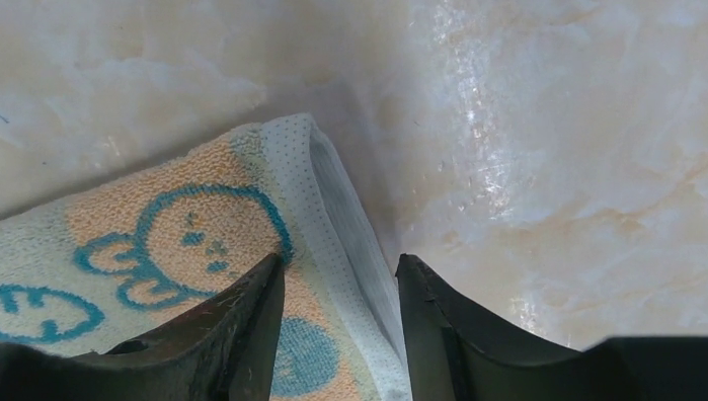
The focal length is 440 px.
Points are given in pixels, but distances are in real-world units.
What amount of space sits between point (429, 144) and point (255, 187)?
0.193 feet

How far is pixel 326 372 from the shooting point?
0.581 feet

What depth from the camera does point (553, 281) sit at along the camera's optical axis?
166 millimetres

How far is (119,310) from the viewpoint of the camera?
166 mm

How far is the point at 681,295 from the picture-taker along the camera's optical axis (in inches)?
6.64

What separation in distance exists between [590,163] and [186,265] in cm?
14.5

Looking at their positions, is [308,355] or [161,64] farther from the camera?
[308,355]

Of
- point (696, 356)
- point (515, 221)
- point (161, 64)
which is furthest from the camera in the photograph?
point (515, 221)

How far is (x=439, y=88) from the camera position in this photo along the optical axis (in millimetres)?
136

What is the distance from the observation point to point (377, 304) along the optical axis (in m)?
0.162

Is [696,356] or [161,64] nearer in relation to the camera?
[696,356]

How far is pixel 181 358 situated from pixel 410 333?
0.071 metres

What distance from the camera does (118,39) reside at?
131mm

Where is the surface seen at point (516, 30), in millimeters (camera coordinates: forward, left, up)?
(129, -48, 50)

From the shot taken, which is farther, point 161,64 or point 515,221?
point 515,221

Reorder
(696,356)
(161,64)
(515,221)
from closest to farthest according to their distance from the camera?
(696,356)
(161,64)
(515,221)

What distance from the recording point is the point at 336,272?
6.09 inches

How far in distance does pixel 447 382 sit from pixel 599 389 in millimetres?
43

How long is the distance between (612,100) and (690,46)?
26 mm

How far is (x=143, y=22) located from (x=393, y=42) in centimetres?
7.4

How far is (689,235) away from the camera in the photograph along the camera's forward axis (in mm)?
158

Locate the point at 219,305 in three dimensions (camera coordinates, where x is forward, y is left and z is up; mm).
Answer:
(96, 30, -23)

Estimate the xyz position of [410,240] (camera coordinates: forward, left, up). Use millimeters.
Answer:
(159, -21, -15)
